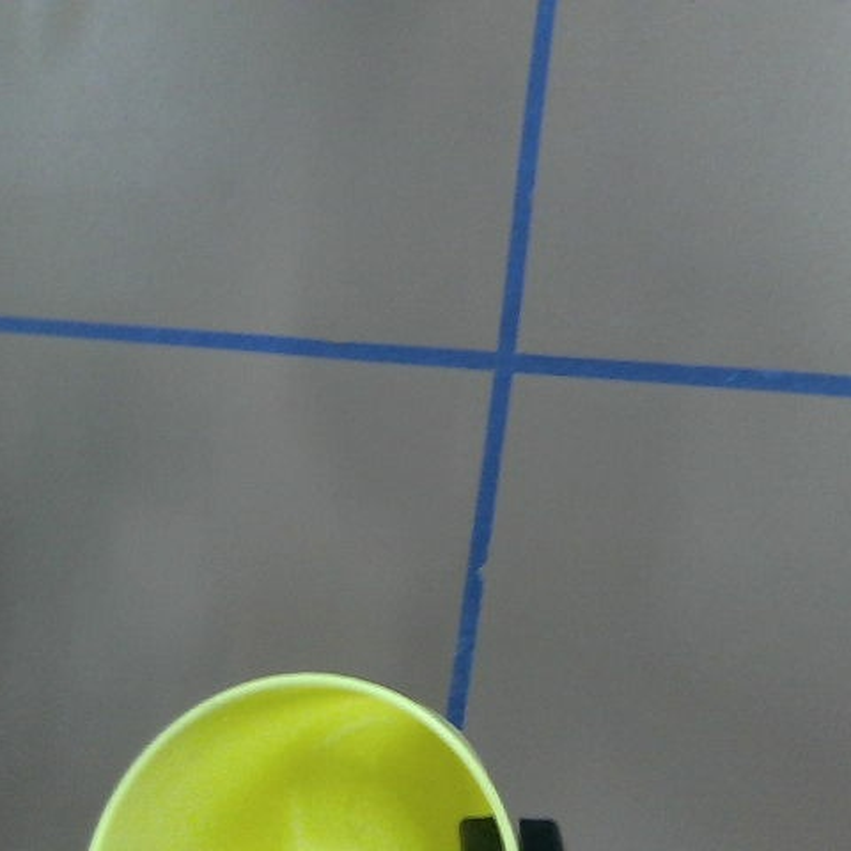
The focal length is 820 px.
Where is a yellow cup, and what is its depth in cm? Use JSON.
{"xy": [291, 761], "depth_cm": 21.4}
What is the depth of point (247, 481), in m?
0.45
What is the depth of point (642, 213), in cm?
40.5
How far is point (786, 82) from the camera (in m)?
0.39
